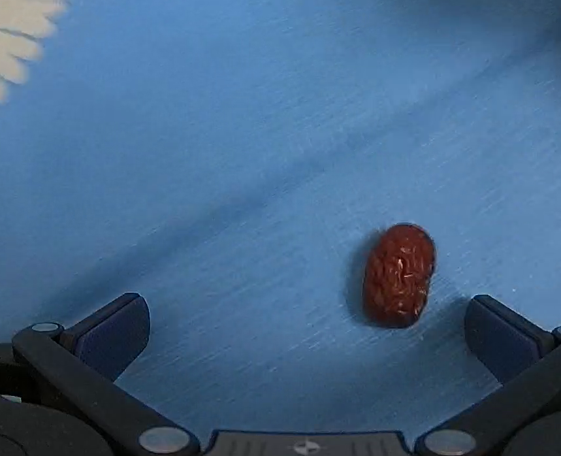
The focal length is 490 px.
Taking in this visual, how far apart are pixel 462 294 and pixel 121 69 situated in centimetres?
16.0

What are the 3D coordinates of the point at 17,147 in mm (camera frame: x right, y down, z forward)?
(-114, -32, 187)

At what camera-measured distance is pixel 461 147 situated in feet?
0.52

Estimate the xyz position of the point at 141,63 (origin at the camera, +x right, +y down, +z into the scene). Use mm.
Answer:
(-60, -68, 192)

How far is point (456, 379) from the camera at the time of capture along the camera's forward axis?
5.21 inches

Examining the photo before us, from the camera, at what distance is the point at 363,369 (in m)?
0.14

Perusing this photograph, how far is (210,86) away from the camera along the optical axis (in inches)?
7.19

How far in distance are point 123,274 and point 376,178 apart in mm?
92

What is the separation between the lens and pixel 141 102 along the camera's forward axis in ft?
0.61

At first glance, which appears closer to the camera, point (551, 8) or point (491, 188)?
point (491, 188)

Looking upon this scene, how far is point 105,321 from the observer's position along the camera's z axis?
0.11 meters

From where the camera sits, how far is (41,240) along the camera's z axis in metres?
0.17

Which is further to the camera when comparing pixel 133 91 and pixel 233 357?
pixel 133 91

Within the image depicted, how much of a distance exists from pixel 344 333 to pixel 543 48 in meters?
0.14

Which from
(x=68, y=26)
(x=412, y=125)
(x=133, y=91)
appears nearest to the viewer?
(x=412, y=125)

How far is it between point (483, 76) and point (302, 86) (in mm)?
70

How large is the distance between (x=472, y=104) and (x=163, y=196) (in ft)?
0.38

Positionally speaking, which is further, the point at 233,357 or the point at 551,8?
the point at 551,8

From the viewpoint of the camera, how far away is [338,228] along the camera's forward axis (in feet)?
0.51

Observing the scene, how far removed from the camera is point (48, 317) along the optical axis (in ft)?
0.52

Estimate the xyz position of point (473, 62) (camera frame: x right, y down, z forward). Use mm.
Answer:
(75, -63, 170)

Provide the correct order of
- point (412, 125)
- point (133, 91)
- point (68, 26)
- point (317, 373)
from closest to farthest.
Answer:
point (317, 373), point (412, 125), point (133, 91), point (68, 26)

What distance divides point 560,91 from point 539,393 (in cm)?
13.7
